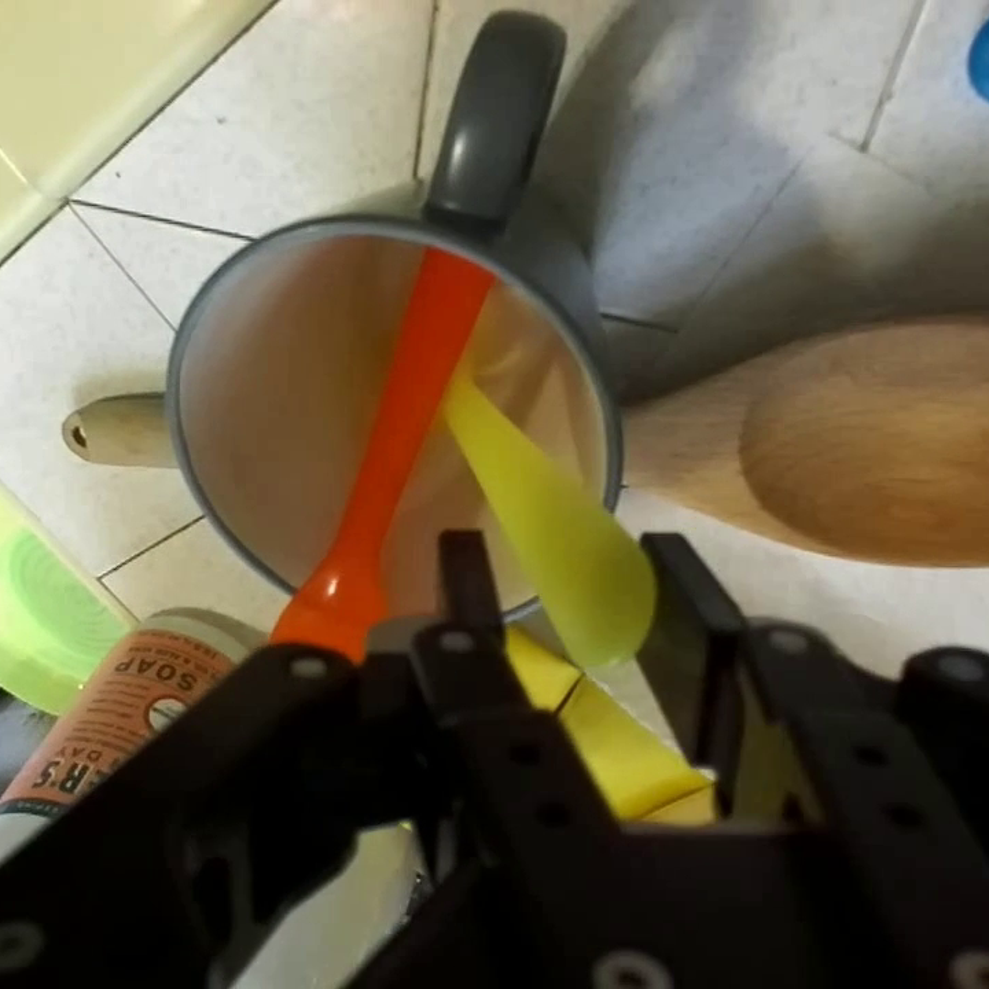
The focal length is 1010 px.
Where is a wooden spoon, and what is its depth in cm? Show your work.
Pixel: (912, 441)
Edge pixels: (880, 324), (887, 561)
Size in the image = sqrt((887 - 880)**2 + (561 - 324)**2) = 237 px
Real size ~ 6.1 cm
Depth = focal length * real size / size in the image = 1010 * 6.1 / 237 = 26.0 cm
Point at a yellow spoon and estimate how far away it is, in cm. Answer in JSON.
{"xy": [583, 561], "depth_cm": 16.4}
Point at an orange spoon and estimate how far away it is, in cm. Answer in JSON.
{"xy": [333, 613], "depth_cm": 22.8}
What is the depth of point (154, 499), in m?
0.367
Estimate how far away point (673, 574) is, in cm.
15.1
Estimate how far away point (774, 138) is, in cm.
25.0
